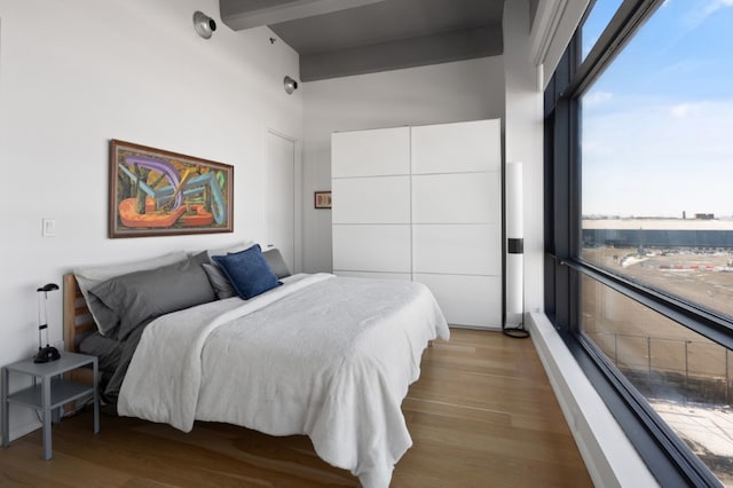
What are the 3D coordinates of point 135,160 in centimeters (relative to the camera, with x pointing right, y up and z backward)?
(-165, 59, -269)

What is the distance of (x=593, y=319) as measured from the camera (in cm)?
264

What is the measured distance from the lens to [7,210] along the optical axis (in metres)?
1.98

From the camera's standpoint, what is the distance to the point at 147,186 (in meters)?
2.79

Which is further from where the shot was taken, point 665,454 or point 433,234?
point 433,234

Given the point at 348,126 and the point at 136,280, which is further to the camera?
the point at 348,126

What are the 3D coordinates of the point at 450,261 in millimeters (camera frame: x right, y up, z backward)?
(898, -189, -4008)

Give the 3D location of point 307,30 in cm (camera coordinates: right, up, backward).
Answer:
(-68, 246, -432)

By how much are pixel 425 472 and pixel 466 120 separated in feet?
12.6

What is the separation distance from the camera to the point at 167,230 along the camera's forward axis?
2.98 meters

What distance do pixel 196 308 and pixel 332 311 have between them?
82 cm

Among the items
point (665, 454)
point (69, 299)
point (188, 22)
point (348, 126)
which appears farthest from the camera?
point (348, 126)

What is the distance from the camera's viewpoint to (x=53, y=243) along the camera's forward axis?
221cm

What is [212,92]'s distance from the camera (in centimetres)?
344

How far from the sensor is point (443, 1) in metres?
3.78

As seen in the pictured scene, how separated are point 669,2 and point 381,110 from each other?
3.48 metres

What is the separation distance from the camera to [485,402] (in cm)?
235

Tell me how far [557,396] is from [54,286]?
304 cm

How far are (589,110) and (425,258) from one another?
6.67ft

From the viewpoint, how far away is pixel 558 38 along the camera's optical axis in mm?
2705

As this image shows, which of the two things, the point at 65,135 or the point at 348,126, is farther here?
the point at 348,126

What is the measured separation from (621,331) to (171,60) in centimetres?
369

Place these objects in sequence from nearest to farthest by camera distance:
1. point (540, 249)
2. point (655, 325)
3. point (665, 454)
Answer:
point (665, 454) → point (655, 325) → point (540, 249)
